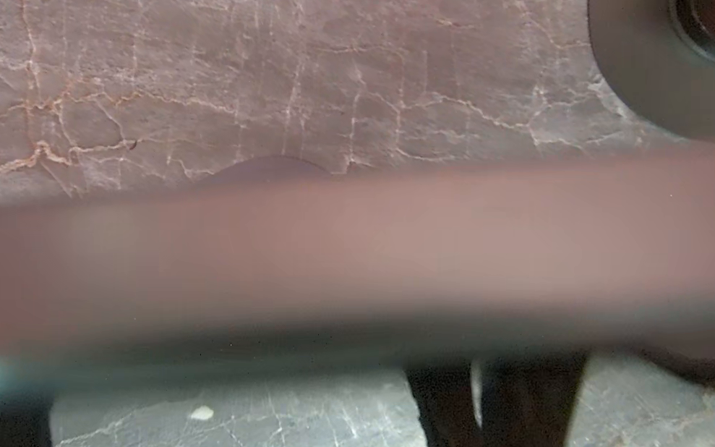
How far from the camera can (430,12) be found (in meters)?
0.167

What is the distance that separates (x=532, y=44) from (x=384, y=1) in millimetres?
49

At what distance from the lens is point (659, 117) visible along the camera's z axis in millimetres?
175

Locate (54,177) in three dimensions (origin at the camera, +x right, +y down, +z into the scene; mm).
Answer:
(-103, -14, 149)

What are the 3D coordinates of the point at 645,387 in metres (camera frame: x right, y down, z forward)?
(0.080, 0.043, 0.174)

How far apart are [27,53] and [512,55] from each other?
16.7 cm

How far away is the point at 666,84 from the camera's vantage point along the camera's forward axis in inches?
6.89

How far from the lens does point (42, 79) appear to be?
0.148 meters

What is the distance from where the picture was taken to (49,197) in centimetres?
14.9

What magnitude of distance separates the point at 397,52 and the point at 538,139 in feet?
0.167

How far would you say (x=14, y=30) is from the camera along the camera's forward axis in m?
0.146

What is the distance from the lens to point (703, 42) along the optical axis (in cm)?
17.4

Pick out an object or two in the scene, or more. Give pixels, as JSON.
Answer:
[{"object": "phone", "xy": [233, 262]}]

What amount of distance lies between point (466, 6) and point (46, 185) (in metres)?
0.153

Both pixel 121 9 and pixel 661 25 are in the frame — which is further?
pixel 661 25

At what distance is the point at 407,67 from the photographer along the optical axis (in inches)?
6.52
